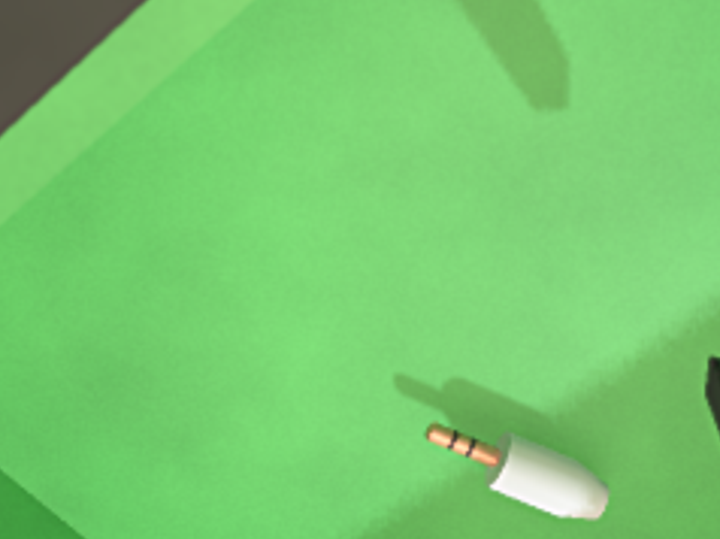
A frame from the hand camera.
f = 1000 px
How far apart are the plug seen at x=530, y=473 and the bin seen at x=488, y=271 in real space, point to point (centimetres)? It's about 3.7 cm.
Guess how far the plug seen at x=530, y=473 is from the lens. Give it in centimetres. It's about 17.6 cm away.
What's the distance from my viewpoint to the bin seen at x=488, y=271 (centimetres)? Around 16.9 cm.
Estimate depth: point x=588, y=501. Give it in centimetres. 17.8 cm.
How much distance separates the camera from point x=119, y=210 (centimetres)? Looks like 17.1 cm.
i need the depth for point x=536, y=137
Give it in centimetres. 15.7 cm or so.
